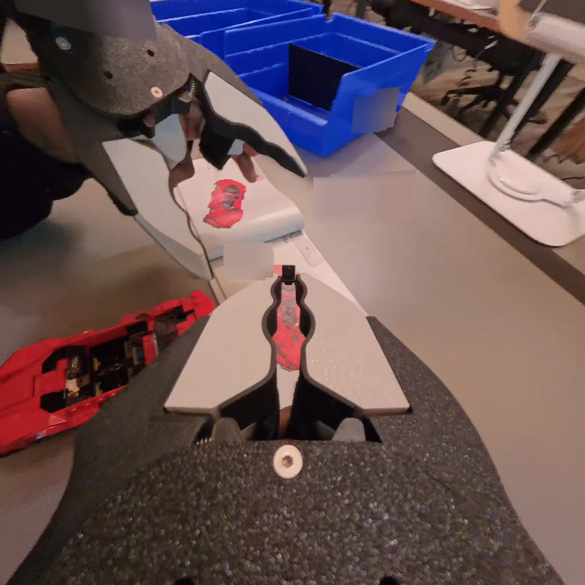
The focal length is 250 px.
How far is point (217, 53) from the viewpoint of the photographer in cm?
36.0

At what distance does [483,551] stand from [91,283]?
31.2 cm

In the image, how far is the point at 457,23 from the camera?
134.8 cm

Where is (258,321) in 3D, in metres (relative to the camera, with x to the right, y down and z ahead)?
(-0.013, 0.011, 0.093)

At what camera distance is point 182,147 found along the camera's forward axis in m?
0.19

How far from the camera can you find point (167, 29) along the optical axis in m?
0.15

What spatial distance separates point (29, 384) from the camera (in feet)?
0.56

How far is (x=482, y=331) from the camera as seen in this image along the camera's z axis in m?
0.25

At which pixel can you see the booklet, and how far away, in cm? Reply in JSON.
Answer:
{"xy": [269, 202], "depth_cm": 29.7}

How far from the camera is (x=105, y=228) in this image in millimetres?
281

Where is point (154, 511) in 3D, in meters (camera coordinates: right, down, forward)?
(-0.024, 0.039, 0.043)

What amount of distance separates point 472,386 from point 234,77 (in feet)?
1.02

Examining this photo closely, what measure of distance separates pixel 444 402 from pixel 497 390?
0.698ft

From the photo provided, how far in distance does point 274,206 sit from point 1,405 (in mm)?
278

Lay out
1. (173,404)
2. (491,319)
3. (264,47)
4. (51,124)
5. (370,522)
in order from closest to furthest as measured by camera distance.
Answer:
(370,522) < (173,404) < (51,124) < (491,319) < (264,47)

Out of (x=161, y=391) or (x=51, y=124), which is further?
(x=51, y=124)

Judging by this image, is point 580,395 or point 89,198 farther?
point 89,198

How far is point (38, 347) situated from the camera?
0.18 metres
